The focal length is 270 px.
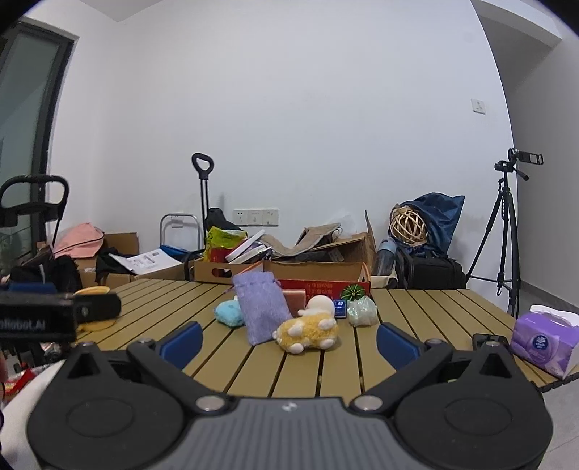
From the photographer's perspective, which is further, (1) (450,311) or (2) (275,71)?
(2) (275,71)

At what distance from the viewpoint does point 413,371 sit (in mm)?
69

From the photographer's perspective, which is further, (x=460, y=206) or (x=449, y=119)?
(x=449, y=119)

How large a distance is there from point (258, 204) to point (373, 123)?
2.500ft

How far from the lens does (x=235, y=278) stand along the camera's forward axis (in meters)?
0.512

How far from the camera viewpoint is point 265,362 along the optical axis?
15.68 inches

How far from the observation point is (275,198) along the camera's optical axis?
1404 millimetres

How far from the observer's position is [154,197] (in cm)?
154.1

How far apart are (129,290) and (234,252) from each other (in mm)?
384

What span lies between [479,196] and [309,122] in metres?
1.008

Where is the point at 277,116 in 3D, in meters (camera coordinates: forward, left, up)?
(1.321, 0.072, 0.789)

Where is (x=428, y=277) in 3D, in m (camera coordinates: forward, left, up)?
(0.925, -0.521, -0.061)

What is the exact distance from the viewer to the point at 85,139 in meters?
1.506

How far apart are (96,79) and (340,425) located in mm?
2609

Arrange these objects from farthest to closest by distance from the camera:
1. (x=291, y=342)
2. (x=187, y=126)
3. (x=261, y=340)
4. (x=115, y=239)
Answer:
(x=115, y=239) > (x=187, y=126) > (x=261, y=340) > (x=291, y=342)

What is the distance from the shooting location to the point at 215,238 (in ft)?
2.772

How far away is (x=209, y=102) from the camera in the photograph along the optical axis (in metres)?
1.372

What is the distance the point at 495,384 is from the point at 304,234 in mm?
1087

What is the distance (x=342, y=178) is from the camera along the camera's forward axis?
131.8 cm

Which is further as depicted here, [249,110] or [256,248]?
[249,110]

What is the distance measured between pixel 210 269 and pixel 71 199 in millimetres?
1629

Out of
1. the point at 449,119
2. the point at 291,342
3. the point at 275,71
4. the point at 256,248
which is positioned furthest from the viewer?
the point at 275,71

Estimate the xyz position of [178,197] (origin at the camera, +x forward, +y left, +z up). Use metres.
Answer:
(1.510, 0.680, 0.390)
